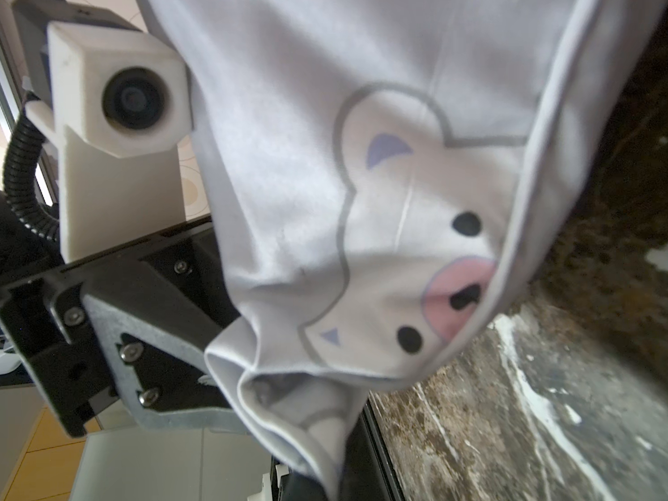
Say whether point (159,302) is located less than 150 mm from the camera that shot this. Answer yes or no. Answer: Yes.
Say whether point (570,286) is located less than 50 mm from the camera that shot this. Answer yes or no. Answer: No.
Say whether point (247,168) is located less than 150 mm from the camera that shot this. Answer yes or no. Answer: Yes.
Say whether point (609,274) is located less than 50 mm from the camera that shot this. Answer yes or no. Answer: No.
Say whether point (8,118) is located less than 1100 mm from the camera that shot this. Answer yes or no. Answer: Yes.
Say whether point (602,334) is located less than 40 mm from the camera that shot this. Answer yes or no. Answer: No.
